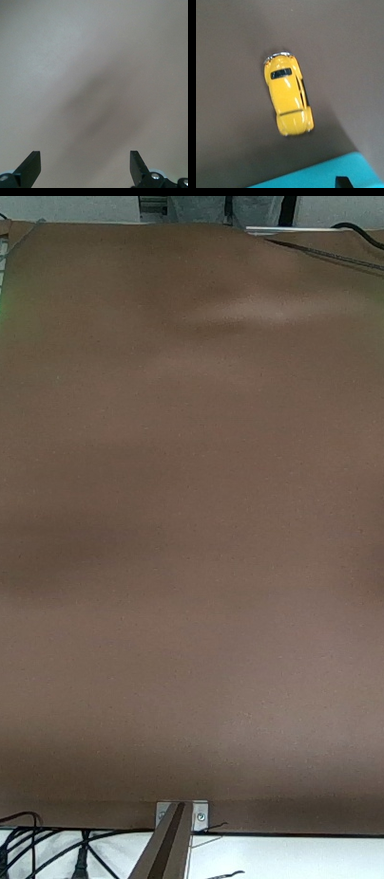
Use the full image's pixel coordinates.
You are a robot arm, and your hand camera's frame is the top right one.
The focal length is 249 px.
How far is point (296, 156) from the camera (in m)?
0.353
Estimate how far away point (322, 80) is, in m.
0.331
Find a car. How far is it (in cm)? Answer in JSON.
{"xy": [288, 95], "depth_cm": 31.2}
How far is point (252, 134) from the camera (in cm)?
35.1
